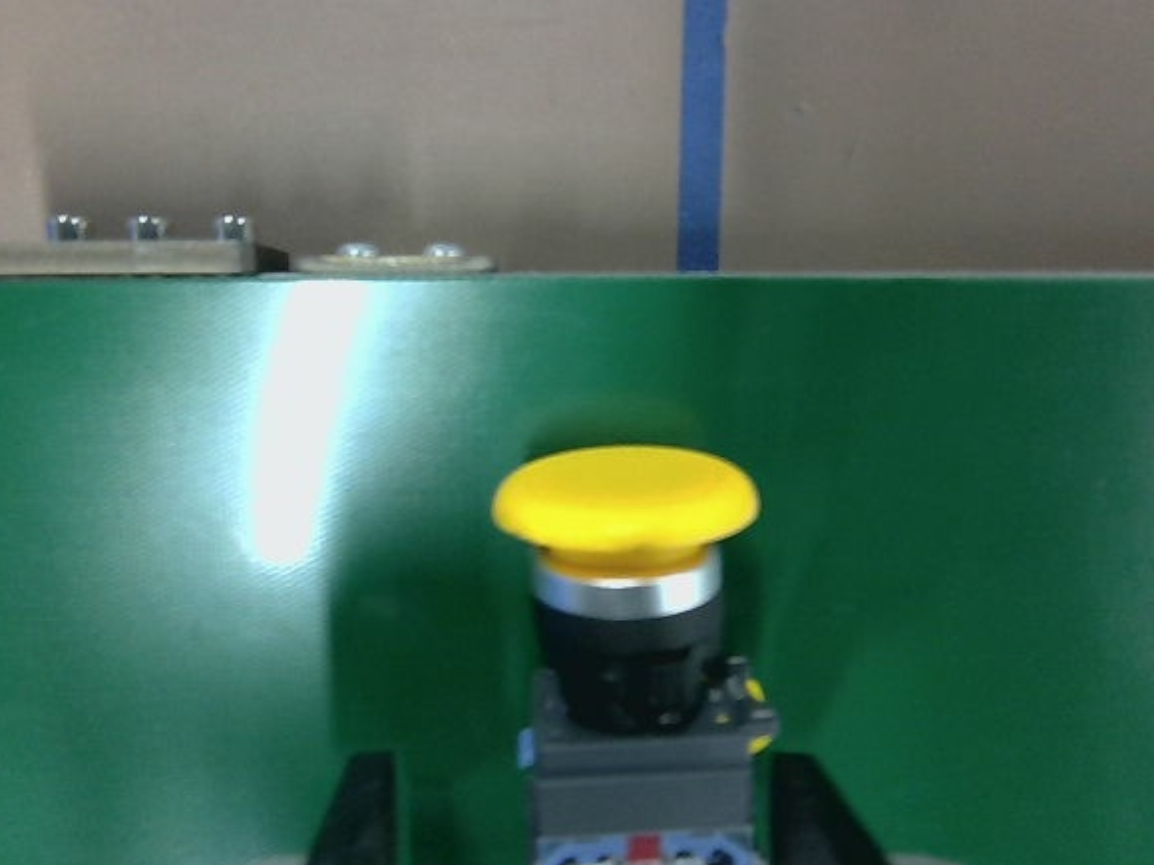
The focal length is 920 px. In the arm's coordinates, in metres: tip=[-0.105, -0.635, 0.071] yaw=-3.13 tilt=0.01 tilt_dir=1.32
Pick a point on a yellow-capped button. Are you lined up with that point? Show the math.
Yellow-capped button: at (629, 510)
Going straight down, the gripper lands at: (594, 795)
Gap right in the image ≈ 0.006 m
Gap up in the image ≈ 0.053 m
Image right, in the arm's axes = (cos(yaw), sin(yaw)) = (cos(-3.13), sin(-3.13)) = (-1.000, -0.012)
Image up, in the arm's axes = (-sin(yaw), cos(yaw)) = (0.012, -1.000)
Move = gap right × image right + gap up × image up = 0.006 × (-1.000, -0.012) + 0.053 × (0.012, -1.000) = (-0.005, -0.053) m
Target = tip + move = (-0.105, -0.635) + (-0.005, -0.053) = (-0.110, -0.688) m
Distance to move = √((-0.005)² + (-0.053)²) = 0.053 m
Lined up (within 0.02 m)? 0.053 ≥ 0.02, so no
